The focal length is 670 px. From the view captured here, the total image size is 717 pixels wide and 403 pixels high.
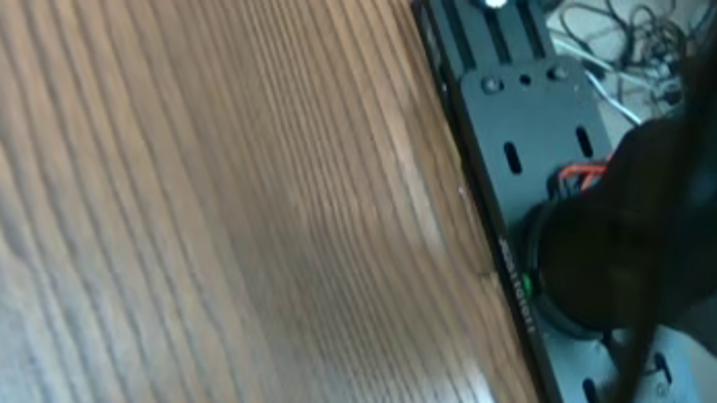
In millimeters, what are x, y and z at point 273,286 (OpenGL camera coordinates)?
(-36, -37, -288)

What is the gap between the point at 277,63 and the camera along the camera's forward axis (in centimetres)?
31.6

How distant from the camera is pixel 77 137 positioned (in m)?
0.284

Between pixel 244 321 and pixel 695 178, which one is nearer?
pixel 695 178

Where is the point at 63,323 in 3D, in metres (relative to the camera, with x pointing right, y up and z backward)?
(-0.115, -0.048, -0.263)

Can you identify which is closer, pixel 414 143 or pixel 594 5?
pixel 414 143

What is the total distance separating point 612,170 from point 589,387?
4.20 inches

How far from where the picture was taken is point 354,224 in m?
0.305

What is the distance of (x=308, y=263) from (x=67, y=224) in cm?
10.0

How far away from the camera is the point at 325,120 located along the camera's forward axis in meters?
0.314

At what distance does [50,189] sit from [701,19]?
1650mm

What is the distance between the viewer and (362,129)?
0.318m

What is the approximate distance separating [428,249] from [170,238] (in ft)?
0.376

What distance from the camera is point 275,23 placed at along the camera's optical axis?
321 mm

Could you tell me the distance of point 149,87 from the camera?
0.976ft

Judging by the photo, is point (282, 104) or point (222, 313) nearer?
point (222, 313)

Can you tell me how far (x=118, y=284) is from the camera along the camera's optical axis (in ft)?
0.893

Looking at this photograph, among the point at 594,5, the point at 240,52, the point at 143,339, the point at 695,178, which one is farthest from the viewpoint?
the point at 594,5

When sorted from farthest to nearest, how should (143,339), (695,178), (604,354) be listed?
(604,354) → (143,339) → (695,178)

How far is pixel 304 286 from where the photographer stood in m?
0.291

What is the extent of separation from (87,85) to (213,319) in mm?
112

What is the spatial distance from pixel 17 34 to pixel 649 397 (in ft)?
1.032

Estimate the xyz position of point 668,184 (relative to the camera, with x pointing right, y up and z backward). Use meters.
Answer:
(0.094, 0.005, -0.202)
